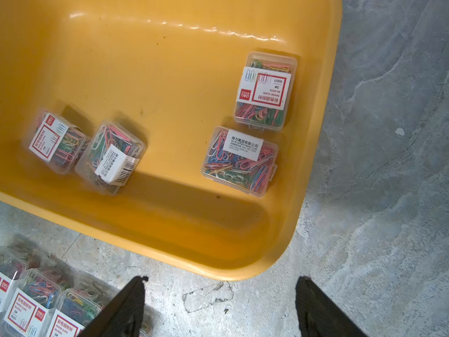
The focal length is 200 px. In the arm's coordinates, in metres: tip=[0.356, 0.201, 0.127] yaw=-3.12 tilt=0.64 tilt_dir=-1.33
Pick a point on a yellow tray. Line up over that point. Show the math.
Yellow tray: pixel (142, 63)
Going straight down, the gripper lands at: (230, 259)
Gap right in the image ≈ -0.116 m
Gap up in the image ≈ 0.205 m
Image right, in the arm's axes = (cos(yaw), sin(yaw)) = (cos(-3.12), sin(-3.12)) = (-1.000, -0.022)
Image up, in the arm's axes = (-sin(yaw), cos(yaw)) = (0.022, -1.000)
Move = gap right × image right + gap up × image up = -0.116 × (-1.000, -0.022) + 0.205 × (0.022, -1.000) = (0.121, -0.202) m
Goal = tip + move = (0.356, 0.201) + (0.121, -0.202) = (0.477, -0.001) m
Distance to move = √(0.121² + (-0.202)²) = 0.235 m
Lined up before the move (within 0.02 m)? 0.235 ≥ 0.02, so no
